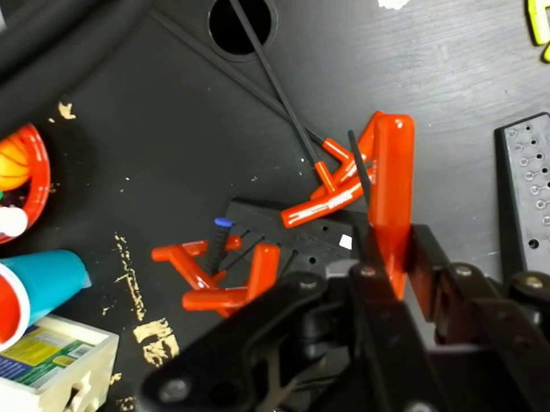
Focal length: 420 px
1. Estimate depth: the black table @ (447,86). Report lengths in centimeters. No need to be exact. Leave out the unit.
46
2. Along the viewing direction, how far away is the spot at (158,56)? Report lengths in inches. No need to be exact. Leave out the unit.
20
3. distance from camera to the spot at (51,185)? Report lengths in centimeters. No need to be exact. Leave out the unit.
56
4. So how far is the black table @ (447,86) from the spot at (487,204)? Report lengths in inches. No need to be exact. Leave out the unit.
6
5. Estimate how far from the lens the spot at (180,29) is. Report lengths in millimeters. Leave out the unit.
501
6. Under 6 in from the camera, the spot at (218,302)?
no
